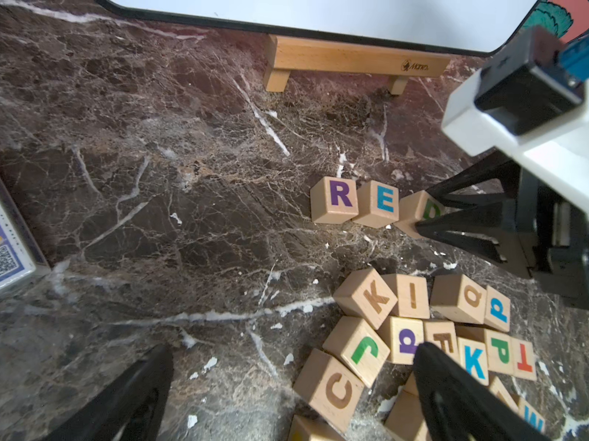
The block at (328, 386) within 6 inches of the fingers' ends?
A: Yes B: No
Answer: A
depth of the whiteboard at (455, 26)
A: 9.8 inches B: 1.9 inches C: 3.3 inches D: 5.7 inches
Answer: A
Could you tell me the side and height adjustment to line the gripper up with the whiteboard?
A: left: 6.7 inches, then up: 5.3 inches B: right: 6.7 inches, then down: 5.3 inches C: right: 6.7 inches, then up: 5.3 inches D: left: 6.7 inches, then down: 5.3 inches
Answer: C
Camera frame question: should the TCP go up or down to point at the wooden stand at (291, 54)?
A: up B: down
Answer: A
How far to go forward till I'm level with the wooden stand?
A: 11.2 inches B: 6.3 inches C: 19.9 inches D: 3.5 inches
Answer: B
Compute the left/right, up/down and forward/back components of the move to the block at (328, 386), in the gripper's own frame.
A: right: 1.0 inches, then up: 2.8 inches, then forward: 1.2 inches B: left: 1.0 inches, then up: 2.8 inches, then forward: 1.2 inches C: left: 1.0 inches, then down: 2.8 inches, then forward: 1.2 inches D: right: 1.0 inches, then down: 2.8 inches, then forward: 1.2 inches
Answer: D
